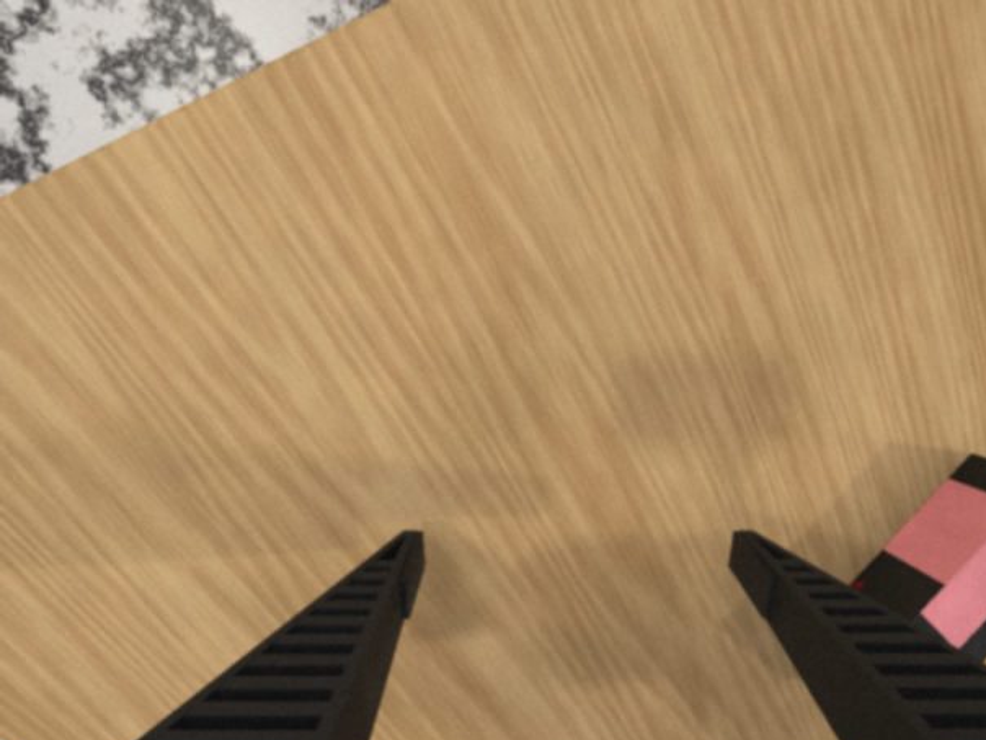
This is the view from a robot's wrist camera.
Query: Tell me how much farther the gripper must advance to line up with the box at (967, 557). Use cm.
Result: about 2.5 centimeters
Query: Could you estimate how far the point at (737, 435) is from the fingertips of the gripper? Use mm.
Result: about 80 millimeters
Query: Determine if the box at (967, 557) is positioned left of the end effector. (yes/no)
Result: no
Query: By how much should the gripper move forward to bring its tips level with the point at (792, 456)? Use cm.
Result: about 4.2 centimeters
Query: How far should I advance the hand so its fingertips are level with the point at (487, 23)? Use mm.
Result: about 28 millimeters
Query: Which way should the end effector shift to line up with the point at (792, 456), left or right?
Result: right
